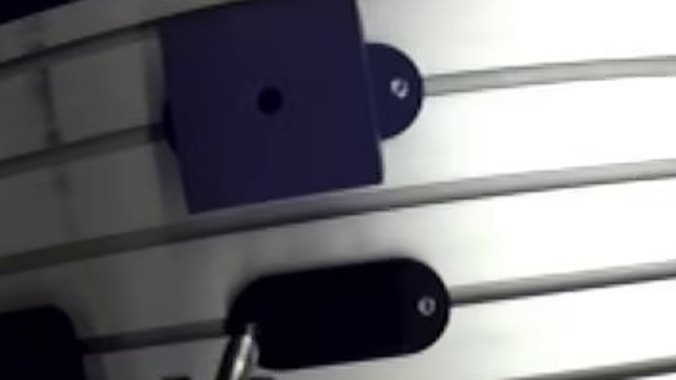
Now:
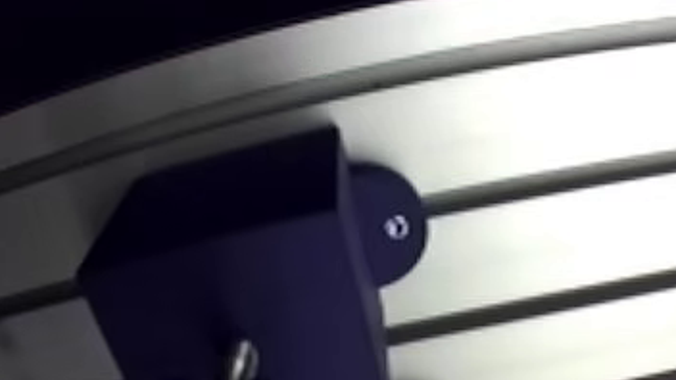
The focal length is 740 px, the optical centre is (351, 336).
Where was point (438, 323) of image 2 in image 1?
[429, 192]
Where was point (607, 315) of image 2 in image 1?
[577, 202]
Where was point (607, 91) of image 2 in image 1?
[567, 7]
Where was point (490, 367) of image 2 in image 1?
[474, 241]
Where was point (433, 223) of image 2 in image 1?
[429, 100]
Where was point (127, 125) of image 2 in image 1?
[202, 5]
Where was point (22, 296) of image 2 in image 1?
[85, 147]
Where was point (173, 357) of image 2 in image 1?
[215, 105]
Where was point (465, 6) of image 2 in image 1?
out of view
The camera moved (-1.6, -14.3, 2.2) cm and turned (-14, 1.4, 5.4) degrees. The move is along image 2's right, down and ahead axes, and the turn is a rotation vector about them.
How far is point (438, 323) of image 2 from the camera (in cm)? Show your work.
Same point in image 1: (429, 192)
Lens distortion: small
With the camera's turn undone = (429, 192) rotated by (14, -1.4, -5.4) degrees = (392, -15)
Shift in y = -15 - 323 = -338 px
Pixels from centre = -15 - 336 = -351 px
Depth = (focal length * move down - pixels from centre * move ahead) / shift = (740 * (-14.3) - (-351) * 2.2) / (-338) = (-10582 - (-772.2)) / (-338) = -9809.8 / (-338) = 29.0 cm
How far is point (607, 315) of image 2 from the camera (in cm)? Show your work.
Same point in image 1: (577, 202)
Lens distortion: too large to triangulate
Estimated depth ~ 28.5 cm
